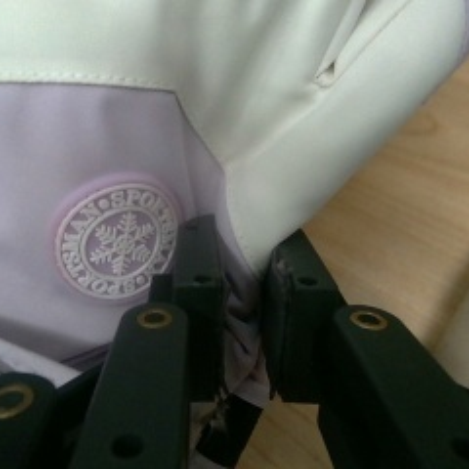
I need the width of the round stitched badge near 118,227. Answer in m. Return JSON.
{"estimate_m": 0.024}
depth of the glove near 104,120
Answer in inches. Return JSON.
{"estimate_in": 3.1}
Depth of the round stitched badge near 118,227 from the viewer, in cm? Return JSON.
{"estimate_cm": 8.6}
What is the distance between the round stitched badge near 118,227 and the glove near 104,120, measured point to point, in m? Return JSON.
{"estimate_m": 0.021}
